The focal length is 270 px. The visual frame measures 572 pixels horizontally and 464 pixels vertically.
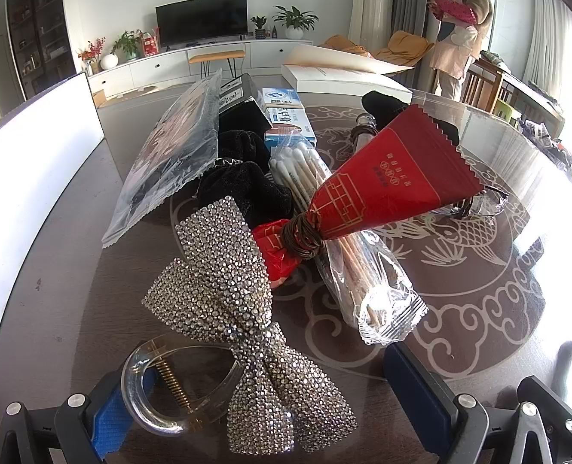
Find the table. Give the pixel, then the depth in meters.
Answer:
(470, 314), 0.125 meters

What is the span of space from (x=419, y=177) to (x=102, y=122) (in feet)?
1.468

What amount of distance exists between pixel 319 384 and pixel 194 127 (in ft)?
0.529

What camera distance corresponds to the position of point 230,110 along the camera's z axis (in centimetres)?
18.4

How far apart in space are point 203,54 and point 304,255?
9.039ft

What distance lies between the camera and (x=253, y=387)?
66mm

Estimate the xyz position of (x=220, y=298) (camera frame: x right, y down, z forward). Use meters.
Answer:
(-0.019, 0.019, 0.075)

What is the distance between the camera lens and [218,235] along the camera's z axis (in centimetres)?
8.3

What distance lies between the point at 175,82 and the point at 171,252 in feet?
9.105

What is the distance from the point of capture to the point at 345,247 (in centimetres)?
11.5

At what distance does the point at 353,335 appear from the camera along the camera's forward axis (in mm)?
117

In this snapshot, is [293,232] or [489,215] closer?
[293,232]

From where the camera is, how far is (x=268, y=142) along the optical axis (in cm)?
19.9

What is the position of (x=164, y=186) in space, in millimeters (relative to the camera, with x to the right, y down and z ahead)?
(-66, -27, 133)

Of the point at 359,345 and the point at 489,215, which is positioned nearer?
the point at 359,345

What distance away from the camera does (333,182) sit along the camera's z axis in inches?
3.99

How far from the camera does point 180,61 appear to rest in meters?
2.072

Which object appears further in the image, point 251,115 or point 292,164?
point 251,115
